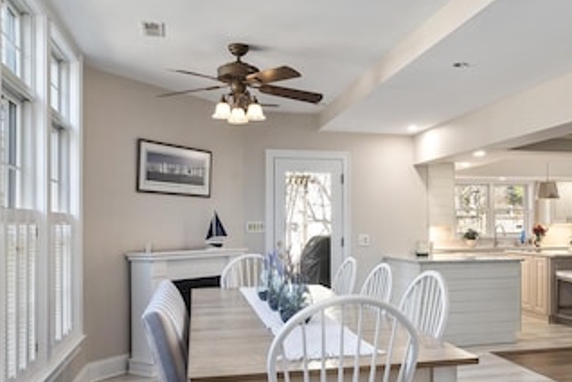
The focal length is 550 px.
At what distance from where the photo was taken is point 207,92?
5.40 metres

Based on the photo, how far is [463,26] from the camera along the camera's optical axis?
287 centimetres

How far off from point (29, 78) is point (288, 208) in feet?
10.8

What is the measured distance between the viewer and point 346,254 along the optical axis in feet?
20.2

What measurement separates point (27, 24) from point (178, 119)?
7.25 ft

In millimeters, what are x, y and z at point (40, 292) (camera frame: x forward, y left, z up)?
(3169, 1362, -578)

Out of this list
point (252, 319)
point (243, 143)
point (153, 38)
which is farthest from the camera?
point (243, 143)

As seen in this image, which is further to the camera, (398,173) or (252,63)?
(398,173)

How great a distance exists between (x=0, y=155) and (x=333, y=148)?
410 centimetres

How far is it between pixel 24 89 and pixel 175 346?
5.68 ft

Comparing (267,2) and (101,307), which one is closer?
(267,2)

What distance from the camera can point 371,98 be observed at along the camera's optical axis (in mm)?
4551

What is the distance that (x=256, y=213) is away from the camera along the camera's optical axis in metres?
6.05

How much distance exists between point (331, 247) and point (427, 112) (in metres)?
1.90

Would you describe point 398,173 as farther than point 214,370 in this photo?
Yes

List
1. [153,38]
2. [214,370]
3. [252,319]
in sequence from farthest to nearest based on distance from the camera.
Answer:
[153,38], [252,319], [214,370]

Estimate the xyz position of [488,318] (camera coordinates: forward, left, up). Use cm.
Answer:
(537, -208, -130)

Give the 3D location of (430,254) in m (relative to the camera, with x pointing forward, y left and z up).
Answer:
(6.12, -1.68, -0.74)

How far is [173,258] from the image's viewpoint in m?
4.80

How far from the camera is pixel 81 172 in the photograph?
164 inches

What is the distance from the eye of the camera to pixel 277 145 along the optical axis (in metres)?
6.11

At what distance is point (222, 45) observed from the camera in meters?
3.97

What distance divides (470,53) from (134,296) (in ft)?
10.8
